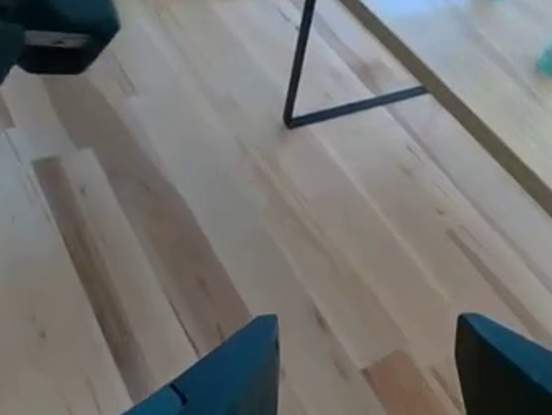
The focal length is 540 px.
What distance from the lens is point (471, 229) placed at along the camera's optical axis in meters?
0.436

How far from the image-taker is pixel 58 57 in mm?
272

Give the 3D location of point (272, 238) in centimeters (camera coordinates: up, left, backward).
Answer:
(-2.3, 0.2, -40.1)

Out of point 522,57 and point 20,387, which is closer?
point 20,387

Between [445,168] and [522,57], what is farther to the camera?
[445,168]

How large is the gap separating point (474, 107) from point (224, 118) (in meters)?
0.240

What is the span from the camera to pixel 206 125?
18.48 inches

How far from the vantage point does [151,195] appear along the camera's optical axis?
0.410m

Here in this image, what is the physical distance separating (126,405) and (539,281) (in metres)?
0.319

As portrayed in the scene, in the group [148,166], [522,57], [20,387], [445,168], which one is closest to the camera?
[20,387]

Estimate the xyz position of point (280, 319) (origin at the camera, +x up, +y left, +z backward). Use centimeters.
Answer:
(-7.5, -0.4, -35.6)

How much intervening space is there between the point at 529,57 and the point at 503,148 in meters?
0.100

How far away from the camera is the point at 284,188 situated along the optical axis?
0.435 meters

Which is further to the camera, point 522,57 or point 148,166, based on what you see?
point 148,166

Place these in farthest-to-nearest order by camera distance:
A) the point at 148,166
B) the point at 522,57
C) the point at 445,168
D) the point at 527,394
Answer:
the point at 445,168 > the point at 148,166 > the point at 522,57 > the point at 527,394

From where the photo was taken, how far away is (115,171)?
419mm

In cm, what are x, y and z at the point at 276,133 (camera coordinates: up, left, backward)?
(6.4, -0.1, -47.6)

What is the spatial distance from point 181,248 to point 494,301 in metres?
0.236

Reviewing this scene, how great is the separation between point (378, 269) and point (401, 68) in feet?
0.882

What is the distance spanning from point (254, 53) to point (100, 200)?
9.15 inches

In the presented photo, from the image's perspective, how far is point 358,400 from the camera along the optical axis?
32.5 centimetres

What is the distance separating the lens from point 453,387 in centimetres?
33.9

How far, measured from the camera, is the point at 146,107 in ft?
1.549
